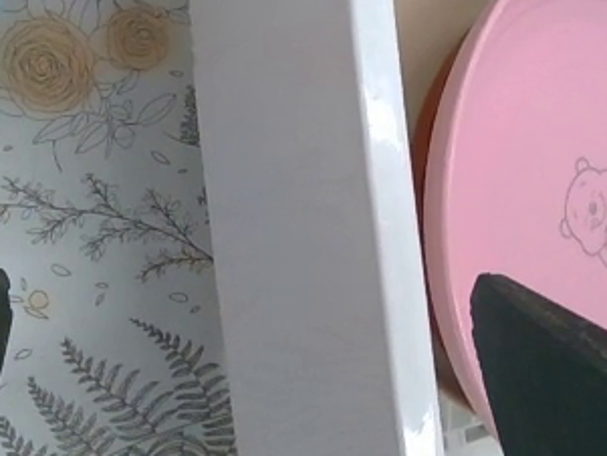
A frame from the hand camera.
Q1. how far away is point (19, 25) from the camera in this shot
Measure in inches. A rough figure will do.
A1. Roughly 12 inches.

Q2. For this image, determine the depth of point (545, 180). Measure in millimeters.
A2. It's roughly 269 millimeters from the lens.

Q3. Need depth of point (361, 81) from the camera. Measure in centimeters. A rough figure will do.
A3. Roughly 18 centimeters.

